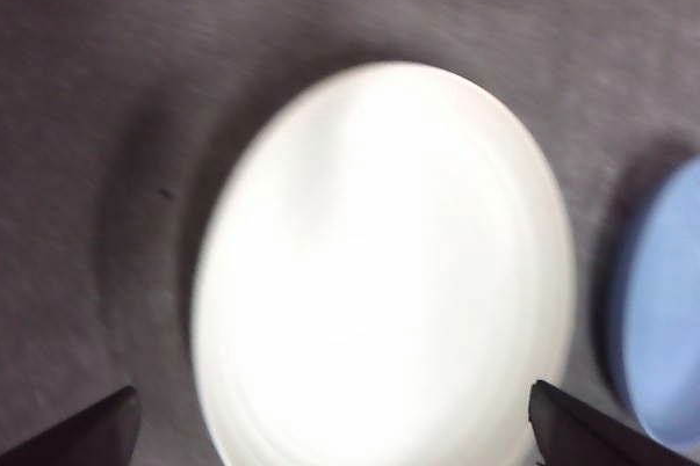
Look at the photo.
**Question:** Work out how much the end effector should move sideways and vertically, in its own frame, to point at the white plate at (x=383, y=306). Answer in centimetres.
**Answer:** right by 2.1 cm; down by 3.0 cm

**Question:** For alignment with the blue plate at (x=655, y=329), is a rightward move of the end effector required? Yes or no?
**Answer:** yes

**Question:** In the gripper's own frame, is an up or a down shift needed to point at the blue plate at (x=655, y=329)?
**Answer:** down

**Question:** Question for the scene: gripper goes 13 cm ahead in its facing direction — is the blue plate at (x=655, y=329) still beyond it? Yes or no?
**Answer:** yes

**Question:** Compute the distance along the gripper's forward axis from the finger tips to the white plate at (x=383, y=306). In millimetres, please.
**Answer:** ~118 mm

